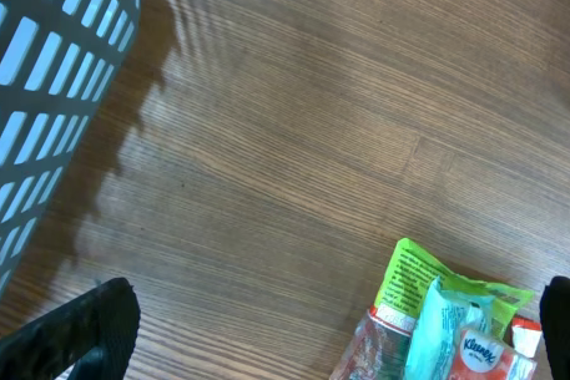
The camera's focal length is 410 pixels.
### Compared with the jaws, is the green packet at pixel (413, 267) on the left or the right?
The green packet at pixel (413, 267)? right.

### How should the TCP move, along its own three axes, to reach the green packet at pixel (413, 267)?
Move 0.060m right, 0.158m down and 0.191m forward.

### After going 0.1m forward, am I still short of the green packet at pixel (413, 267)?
Yes.

